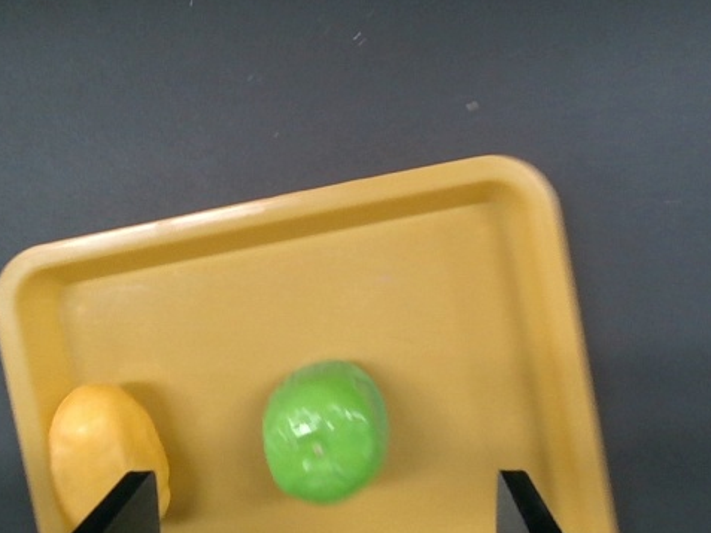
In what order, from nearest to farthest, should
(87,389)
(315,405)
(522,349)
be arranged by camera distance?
1. (315,405)
2. (87,389)
3. (522,349)

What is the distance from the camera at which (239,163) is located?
348 millimetres

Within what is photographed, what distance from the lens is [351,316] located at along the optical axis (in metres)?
0.344

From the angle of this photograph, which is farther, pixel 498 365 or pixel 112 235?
pixel 498 365

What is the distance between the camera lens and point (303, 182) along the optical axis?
0.347 m

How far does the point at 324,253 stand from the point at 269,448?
0.120 metres

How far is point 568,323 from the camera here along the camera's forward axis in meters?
0.315

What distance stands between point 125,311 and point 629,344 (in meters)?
0.303

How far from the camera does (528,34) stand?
0.344 meters

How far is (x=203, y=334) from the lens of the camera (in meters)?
0.346

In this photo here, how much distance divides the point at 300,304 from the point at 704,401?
0.817 ft

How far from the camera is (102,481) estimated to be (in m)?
0.290

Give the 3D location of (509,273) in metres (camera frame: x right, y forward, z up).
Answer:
(0.090, 0.339, -0.004)

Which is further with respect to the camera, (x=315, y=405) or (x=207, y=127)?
(x=207, y=127)

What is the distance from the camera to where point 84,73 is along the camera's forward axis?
35.0cm

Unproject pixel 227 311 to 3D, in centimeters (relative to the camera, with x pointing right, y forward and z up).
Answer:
(-7.7, 34.6, -2.8)

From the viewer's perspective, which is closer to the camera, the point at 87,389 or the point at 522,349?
the point at 87,389

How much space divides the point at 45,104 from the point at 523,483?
1.139ft

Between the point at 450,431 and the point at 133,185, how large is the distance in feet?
0.792

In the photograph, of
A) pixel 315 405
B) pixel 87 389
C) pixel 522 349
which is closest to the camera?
pixel 315 405

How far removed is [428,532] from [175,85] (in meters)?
0.310

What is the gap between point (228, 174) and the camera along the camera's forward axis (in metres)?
0.348

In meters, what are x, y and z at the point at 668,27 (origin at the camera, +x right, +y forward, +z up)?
(0.184, 0.342, 0.141)
